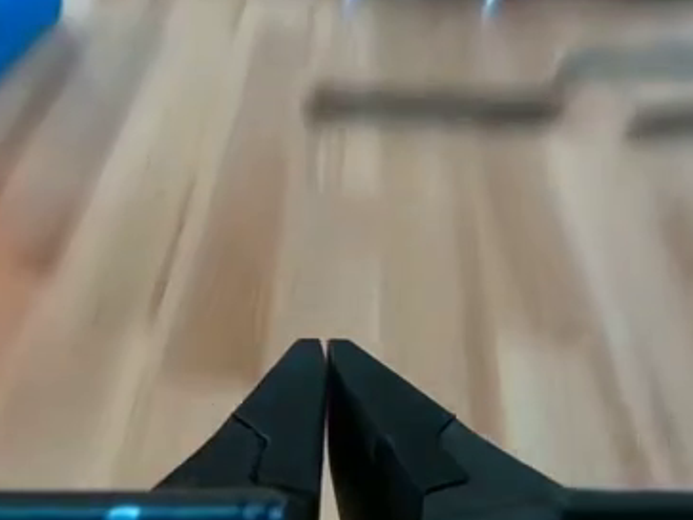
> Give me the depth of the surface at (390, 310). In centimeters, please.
25.4 centimeters
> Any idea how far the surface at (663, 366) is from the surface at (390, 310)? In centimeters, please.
10.5 centimeters
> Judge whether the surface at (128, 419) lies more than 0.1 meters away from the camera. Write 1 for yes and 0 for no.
1
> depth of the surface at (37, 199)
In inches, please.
10.9 inches
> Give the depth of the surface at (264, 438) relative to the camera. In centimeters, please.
6.8 centimeters
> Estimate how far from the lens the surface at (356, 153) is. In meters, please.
0.325 meters
